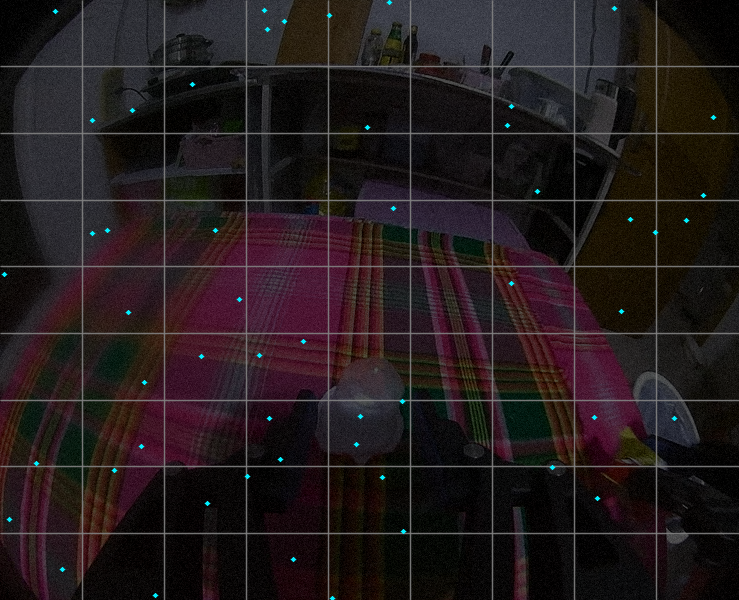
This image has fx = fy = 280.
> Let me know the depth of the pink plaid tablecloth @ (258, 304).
0.20 m.
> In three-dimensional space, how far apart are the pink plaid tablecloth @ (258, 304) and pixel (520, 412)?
0.20 m.
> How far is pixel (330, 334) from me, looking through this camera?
0.19 m.
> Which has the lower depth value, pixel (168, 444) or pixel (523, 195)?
Pixel (168, 444).
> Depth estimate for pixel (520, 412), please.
0.16 m.
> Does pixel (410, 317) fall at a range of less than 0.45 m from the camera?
Yes.
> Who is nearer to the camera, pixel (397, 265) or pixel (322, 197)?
Pixel (397, 265).
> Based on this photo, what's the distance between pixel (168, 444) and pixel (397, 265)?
0.22 m.
